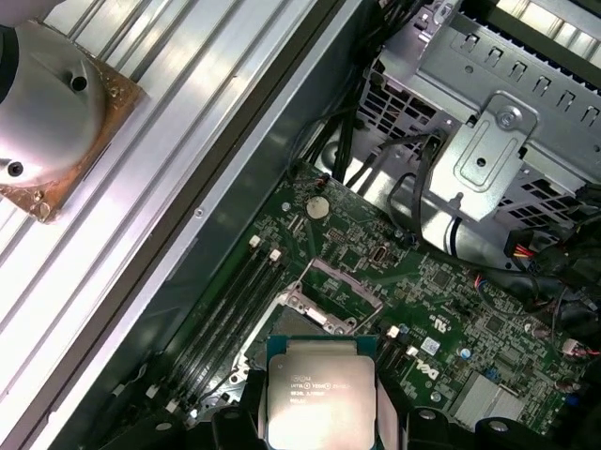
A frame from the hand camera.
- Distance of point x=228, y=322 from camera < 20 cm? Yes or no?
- no
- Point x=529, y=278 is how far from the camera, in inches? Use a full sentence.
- The camera sees point x=529, y=278 at a depth of 13.0 in.
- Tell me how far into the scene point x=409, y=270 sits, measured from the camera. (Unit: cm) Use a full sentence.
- Relative to the camera, point x=409, y=270 sits at a depth of 32.1 cm.
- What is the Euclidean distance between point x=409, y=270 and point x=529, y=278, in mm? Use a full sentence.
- Going straight from point x=409, y=270 to point x=529, y=278 covers 112 mm.
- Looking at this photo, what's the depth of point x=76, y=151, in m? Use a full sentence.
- Measured from the camera, point x=76, y=151 is 0.332 m away.
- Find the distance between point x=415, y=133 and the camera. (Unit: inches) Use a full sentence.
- Point x=415, y=133 lies at roughly 12.0 in from the camera.
